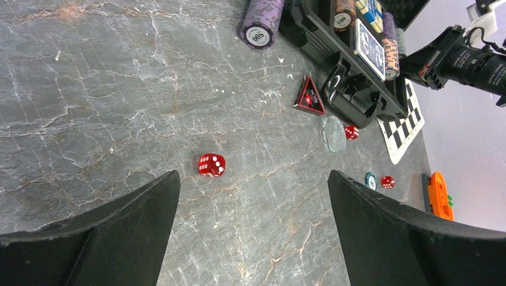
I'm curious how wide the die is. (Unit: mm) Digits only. 24
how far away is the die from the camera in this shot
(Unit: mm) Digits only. 222
